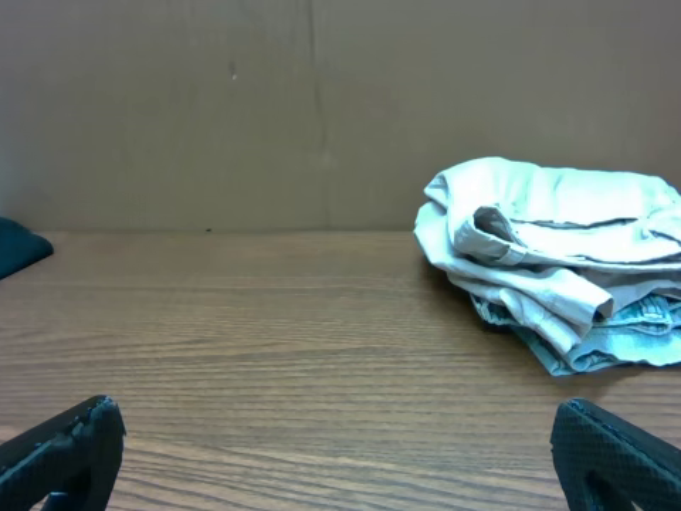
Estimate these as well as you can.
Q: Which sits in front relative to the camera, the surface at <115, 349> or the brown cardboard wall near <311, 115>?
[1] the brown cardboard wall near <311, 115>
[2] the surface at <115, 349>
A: 2
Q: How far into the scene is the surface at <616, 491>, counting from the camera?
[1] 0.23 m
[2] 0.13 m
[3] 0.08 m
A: 3
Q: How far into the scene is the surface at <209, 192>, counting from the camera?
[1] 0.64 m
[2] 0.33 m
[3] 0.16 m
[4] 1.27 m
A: 1
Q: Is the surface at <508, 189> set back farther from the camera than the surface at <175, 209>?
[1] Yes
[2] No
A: 2
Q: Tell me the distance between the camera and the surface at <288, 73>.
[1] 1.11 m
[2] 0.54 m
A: 2
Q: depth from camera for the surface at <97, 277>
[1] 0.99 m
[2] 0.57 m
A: 2
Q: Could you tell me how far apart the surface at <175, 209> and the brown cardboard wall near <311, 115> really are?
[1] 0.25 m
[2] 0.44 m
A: 1
